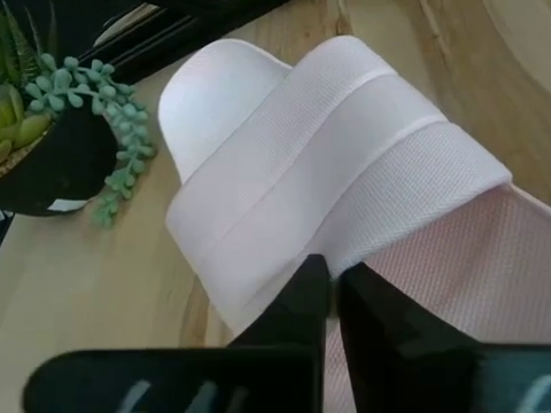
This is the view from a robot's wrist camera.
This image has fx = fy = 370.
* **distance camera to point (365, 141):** 11.3 centimeters
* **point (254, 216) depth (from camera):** 13.3 centimeters
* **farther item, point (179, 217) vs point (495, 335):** point (179, 217)
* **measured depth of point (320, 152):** 12.4 centimeters
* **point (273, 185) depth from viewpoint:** 13.3 centimeters
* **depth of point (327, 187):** 11.7 centimeters
